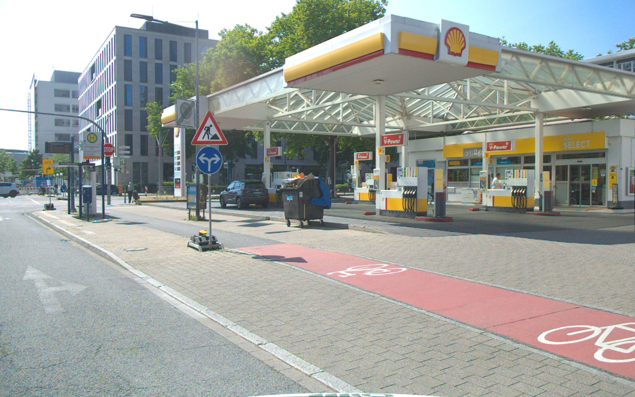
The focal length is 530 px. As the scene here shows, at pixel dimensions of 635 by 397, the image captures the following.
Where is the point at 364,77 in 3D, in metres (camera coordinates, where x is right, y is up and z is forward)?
(1.52, 4.03, 19.22)

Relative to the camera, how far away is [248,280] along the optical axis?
28.0 ft

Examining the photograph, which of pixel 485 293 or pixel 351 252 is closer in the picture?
pixel 485 293

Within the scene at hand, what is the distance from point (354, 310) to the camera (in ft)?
21.5

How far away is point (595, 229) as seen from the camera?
16.7m

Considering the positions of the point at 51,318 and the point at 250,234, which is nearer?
the point at 51,318

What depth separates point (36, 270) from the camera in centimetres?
1003

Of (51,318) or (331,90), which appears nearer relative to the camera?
(51,318)

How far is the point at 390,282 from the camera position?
7937 mm

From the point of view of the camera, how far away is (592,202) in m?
29.9

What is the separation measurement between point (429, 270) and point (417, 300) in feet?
6.53

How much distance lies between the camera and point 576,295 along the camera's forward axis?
687 centimetres

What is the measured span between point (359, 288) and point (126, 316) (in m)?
3.15

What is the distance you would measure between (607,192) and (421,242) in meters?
18.9

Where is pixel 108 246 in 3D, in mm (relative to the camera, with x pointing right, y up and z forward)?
(-5302, -1211, 13236)

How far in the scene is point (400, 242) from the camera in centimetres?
1243

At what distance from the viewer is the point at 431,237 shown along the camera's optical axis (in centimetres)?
1309

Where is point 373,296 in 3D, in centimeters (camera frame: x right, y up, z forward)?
(69, -130, 718)

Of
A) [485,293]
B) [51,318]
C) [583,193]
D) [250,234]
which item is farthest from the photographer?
[583,193]

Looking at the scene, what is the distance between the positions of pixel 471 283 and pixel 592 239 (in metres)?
6.88

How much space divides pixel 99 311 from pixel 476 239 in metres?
9.02

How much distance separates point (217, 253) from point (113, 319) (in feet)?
17.2

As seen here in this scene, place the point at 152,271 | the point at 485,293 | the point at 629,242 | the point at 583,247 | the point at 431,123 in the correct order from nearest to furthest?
the point at 485,293, the point at 152,271, the point at 583,247, the point at 629,242, the point at 431,123
